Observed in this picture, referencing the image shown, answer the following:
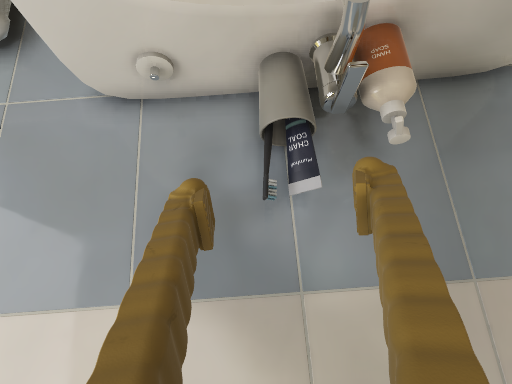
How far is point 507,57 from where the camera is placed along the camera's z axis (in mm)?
464

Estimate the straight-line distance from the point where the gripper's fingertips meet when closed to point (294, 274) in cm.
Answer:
19.7

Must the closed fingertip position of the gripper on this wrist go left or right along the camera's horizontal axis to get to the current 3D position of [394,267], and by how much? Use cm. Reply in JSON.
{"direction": "right", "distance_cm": 2.8}

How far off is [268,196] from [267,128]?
3.51 inches

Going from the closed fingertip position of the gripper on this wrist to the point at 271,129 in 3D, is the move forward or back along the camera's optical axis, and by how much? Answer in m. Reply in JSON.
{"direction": "forward", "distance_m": 0.181}

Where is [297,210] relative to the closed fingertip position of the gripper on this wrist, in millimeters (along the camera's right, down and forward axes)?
(36, 20, 199)

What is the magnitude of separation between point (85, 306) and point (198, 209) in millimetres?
287

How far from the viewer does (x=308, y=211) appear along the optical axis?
0.431 m

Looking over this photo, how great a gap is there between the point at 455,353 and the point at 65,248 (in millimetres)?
449

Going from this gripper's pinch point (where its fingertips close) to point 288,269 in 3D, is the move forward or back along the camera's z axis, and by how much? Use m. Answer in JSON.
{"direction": "forward", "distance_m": 0.173}

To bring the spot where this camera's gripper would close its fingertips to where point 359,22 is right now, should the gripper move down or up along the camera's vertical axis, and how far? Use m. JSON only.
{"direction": "up", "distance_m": 0.160}

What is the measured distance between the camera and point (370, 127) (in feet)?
1.546

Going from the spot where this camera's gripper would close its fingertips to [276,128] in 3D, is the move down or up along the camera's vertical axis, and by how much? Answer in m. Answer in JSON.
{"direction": "up", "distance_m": 0.088}

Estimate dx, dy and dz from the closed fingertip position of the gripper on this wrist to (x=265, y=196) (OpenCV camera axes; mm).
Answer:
(-7, 1, 145)

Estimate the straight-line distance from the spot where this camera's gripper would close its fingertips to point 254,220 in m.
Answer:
0.199

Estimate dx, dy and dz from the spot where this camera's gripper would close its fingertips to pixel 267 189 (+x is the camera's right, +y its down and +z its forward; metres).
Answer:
(-0.004, -0.007, 0.148)

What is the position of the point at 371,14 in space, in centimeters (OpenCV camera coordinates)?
(13.0, -19.9, 38.1)

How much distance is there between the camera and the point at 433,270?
106 millimetres

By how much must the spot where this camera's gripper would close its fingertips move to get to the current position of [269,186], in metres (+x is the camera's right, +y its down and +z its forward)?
(-0.002, -0.010, 0.151)

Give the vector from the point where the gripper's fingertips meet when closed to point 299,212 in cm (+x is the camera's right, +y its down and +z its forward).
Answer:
(3.8, 2.2, 19.8)
